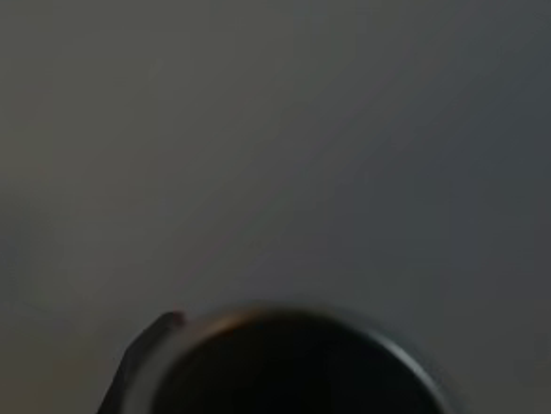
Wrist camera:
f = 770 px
Pixel (380,341) sits 6.9 cm from the camera.
Between pixel (386,367) and pixel (36,296), the greater distance from the camera belongs to pixel (36,296).
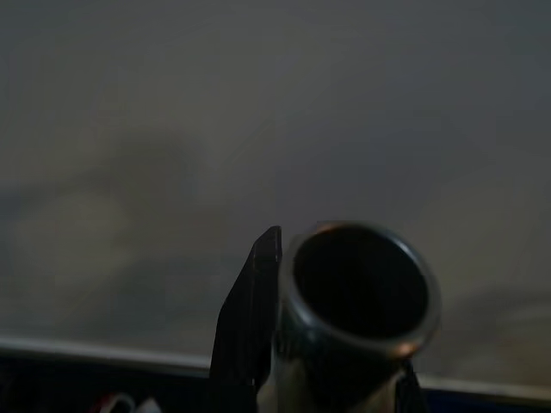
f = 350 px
Pixel (214,215) sits 20.5 cm from the camera.
Between pixel (246,344) and pixel (183,159), the greater distance from the camera belongs to pixel (183,159).
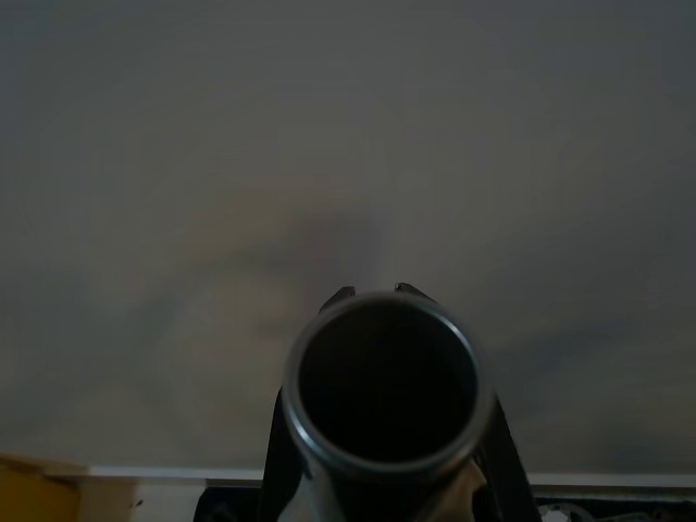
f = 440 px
Pixel (197,388) sits 32.6 cm from the camera.
Between pixel (387,232) and pixel (222,340), the greater distance from the camera belongs to pixel (222,340).
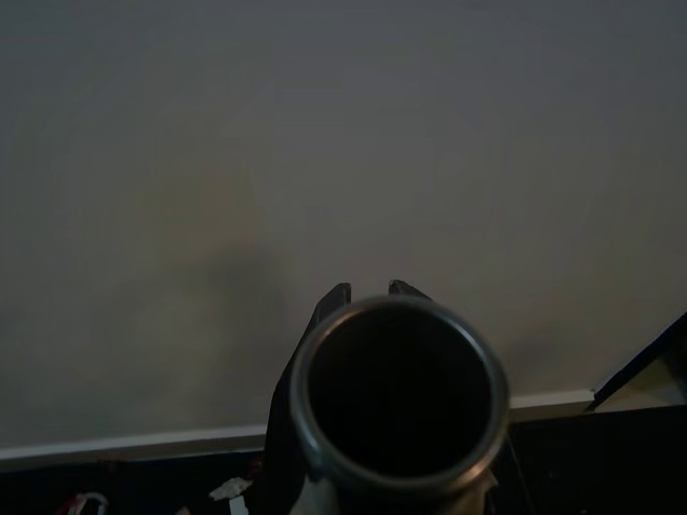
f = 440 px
Pixel (320,308) sits 8.9 cm from the camera.
